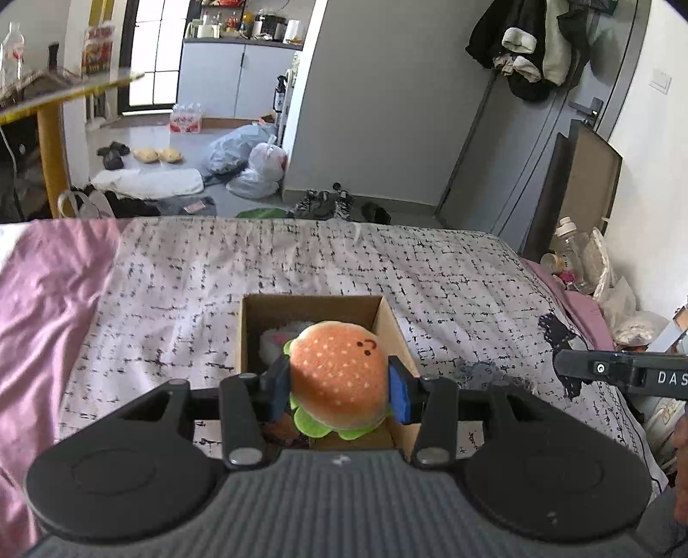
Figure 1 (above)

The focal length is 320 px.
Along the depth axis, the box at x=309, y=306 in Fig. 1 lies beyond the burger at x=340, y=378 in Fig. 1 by 8 inches.
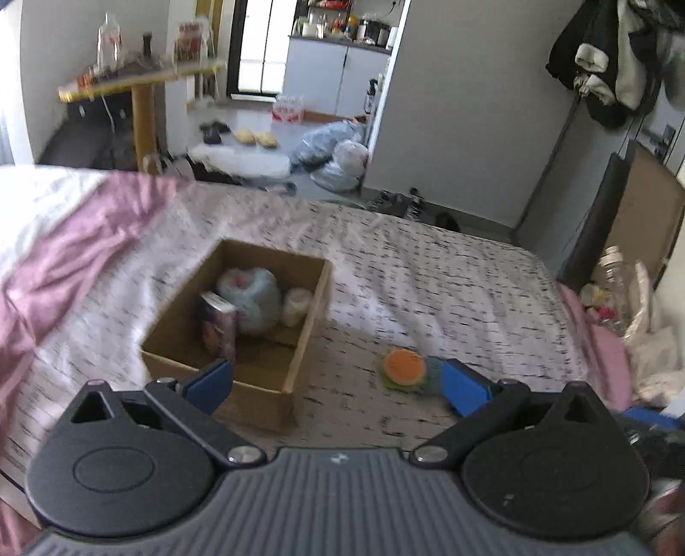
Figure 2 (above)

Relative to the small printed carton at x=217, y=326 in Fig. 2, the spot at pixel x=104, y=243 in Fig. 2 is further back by 6 inches.
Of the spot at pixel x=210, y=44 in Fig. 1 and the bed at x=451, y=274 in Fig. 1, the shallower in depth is the bed at x=451, y=274 in Fig. 1.
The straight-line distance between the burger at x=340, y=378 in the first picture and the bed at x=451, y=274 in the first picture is 21 inches.
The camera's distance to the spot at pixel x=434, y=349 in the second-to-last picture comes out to 18 inches.
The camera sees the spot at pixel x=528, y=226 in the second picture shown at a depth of 60 inches.
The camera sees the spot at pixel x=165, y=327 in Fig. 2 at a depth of 12 inches.
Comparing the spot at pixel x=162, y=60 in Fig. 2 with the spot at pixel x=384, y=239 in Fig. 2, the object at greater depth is the spot at pixel x=162, y=60 in Fig. 2.
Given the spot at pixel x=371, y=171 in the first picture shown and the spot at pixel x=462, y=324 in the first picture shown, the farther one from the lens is the spot at pixel x=371, y=171 in the first picture shown.
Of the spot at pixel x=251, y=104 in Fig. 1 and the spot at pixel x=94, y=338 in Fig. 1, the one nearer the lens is the spot at pixel x=94, y=338 in Fig. 1.
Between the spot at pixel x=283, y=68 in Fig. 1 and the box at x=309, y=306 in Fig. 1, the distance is 98 inches.
